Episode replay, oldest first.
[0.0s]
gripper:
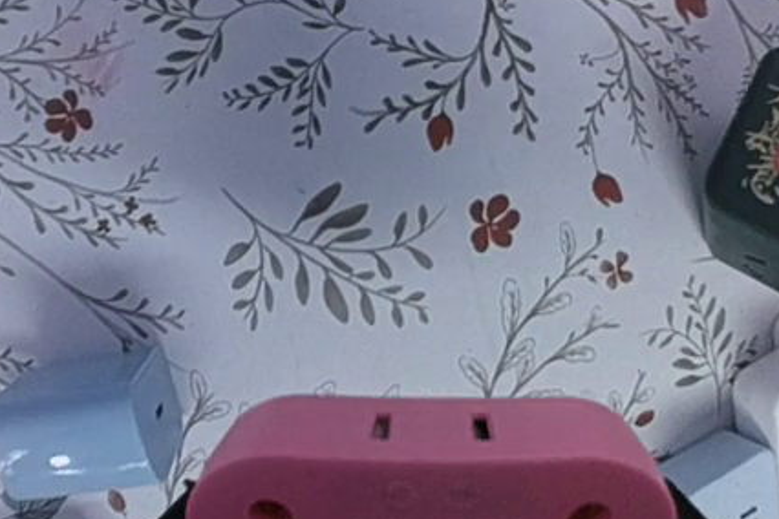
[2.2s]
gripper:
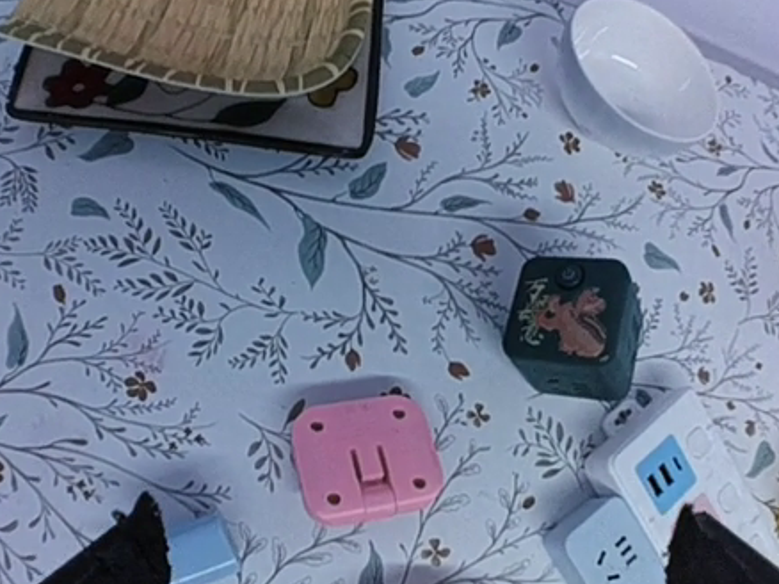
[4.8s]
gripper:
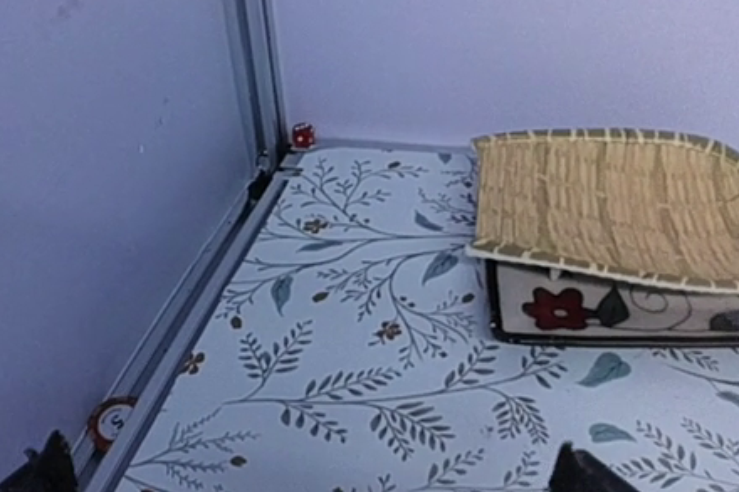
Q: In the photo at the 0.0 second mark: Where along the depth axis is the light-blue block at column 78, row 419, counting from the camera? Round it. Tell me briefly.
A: Roughly 5 in.
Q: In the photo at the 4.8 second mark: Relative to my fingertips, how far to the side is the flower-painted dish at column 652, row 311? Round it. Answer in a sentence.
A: I'd say 7 in right.
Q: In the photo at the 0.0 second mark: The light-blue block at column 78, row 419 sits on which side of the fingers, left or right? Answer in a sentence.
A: That's left.
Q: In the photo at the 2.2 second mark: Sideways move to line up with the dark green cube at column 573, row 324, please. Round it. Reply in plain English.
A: Roughly 3 in right for the dark green cube at column 573, row 324.
